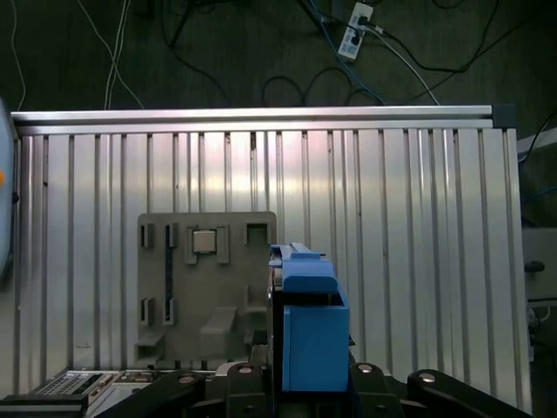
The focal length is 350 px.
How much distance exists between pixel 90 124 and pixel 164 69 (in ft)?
3.260

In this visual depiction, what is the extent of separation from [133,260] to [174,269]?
0.217 ft

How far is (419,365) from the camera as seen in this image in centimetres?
52.1

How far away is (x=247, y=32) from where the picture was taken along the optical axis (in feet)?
4.641

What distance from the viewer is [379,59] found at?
1.421 meters

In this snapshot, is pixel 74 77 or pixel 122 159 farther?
pixel 74 77

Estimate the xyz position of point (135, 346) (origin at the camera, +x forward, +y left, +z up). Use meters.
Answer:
(0.471, 0.194, -0.183)

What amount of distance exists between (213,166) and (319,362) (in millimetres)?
454

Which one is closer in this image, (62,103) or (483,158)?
(483,158)

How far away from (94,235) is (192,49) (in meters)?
1.135

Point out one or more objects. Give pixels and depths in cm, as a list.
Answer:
- grey parts tray [233,282]: 51.5 cm

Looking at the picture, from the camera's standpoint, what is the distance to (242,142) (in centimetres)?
53.5

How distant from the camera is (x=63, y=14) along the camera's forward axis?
1419 mm

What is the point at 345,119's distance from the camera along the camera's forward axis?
0.544m

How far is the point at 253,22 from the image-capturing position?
141.7 cm

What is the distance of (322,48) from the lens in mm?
1417

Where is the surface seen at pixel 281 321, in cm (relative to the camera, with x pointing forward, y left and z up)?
(11.4, -0.2, -3.6)
